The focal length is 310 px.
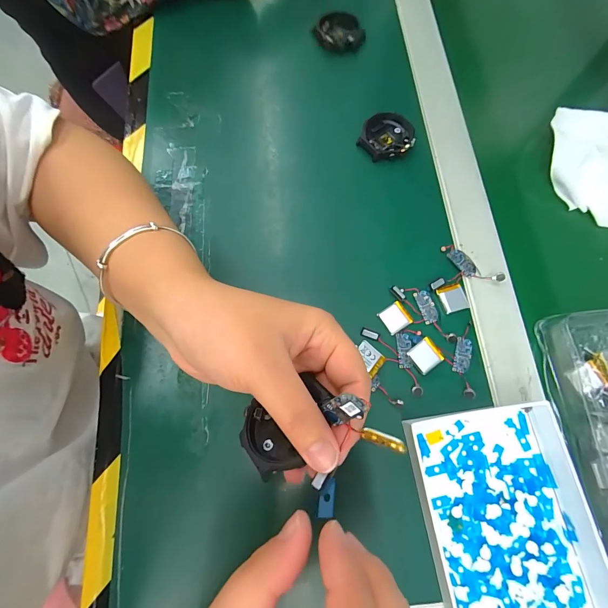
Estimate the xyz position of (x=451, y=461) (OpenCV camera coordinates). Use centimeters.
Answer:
(10.7, 11.4, 22.8)

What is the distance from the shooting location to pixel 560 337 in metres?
0.247

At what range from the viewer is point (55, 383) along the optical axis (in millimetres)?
231

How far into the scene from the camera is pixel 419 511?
8.66 inches

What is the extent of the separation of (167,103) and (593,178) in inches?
16.51

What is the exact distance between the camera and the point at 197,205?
0.947 ft

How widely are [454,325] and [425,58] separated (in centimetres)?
51.2

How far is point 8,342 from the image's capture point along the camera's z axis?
183 millimetres

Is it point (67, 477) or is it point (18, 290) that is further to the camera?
point (67, 477)

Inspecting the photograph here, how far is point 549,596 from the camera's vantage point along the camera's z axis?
8.00 inches

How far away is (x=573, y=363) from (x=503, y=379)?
54 mm

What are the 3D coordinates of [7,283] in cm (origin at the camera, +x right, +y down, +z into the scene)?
(-17.8, -1.2, 18.8)

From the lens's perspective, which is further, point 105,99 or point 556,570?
point 105,99

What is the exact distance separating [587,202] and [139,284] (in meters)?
0.387

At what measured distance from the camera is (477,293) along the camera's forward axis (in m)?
0.266

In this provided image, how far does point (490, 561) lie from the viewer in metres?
0.209

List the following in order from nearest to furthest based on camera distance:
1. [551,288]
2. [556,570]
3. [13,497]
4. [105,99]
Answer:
[13,497] < [556,570] < [551,288] < [105,99]

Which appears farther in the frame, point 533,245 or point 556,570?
point 533,245

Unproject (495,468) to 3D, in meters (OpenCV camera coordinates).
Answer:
(0.138, 0.119, 0.226)

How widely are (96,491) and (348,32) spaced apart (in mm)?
488

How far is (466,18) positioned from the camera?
515 mm

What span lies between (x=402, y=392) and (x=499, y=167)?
278 millimetres

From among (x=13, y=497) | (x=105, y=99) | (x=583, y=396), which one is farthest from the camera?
(x=105, y=99)
